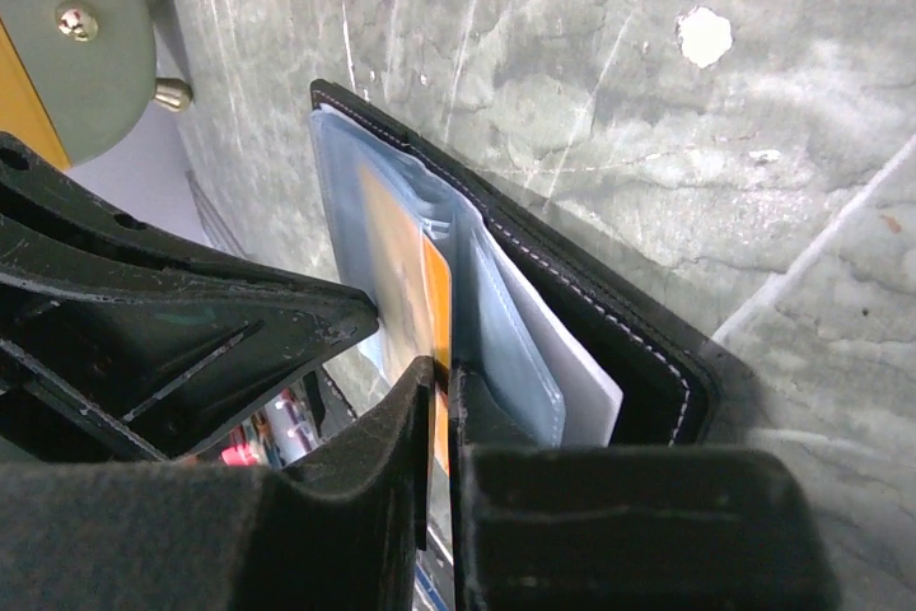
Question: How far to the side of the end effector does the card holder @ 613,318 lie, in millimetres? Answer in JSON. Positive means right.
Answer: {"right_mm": 31}

